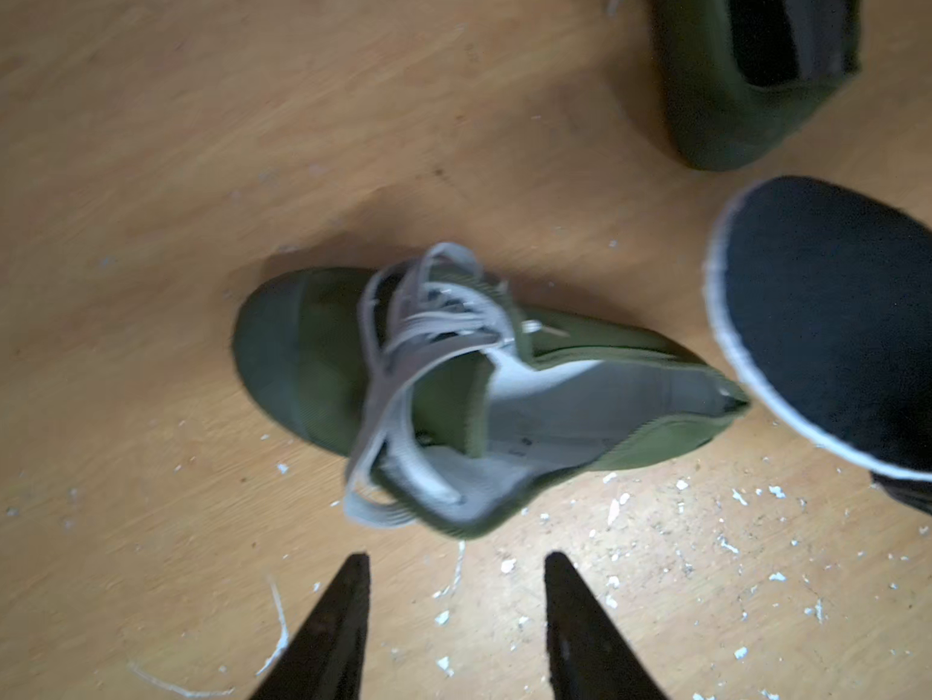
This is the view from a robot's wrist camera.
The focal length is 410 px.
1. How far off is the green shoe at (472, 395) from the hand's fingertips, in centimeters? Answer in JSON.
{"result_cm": 7.5}
